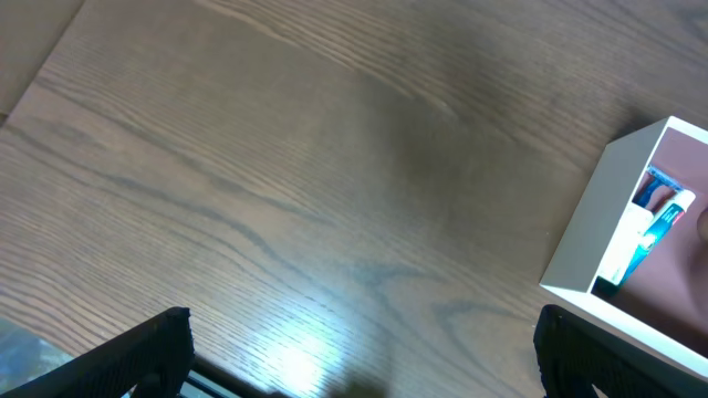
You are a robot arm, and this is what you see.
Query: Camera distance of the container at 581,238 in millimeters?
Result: Roughly 368 mm.
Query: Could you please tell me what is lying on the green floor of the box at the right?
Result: The box's floor is pinkish, not green.
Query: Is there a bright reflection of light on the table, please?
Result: Yes, near the bottom.
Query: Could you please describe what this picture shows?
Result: A wooden tabletop seen from above, with two black gripper fingers at the bottom edge and a white box holding a few small items at the right.
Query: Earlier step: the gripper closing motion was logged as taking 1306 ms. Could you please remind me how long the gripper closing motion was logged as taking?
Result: The gripper closing motion was logged as taking 1306 ms.
